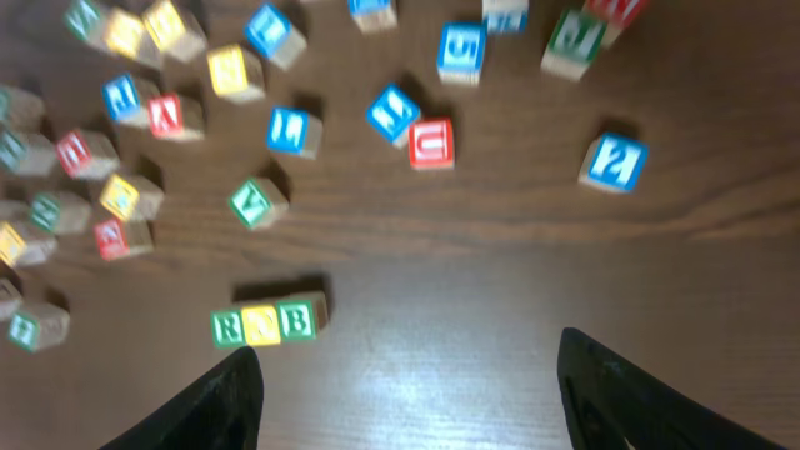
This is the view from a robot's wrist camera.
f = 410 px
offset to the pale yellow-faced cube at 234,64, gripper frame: left 0.128 m, up 0.053 m and forward 0.266 m
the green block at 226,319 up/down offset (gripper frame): down 0.136 m
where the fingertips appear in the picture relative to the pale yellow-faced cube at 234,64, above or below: below
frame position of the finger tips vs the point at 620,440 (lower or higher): higher
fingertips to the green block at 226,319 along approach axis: 0.193 m
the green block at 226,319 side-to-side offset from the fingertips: left 0.138 m
